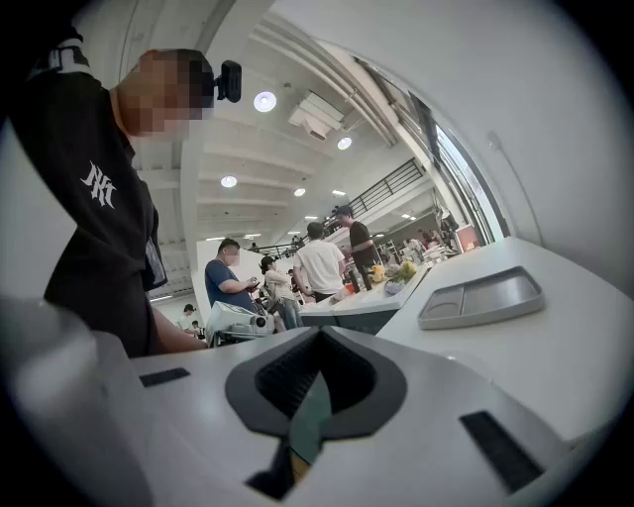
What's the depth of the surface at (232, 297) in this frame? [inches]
Looks like 49.0 in.
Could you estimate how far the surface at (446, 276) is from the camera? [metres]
Approximately 0.635 m.
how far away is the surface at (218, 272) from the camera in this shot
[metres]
Estimated at 1.249 m.
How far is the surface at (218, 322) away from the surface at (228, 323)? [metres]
approx 0.016 m
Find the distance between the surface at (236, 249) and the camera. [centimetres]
158.6 cm.
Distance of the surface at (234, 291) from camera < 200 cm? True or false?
True
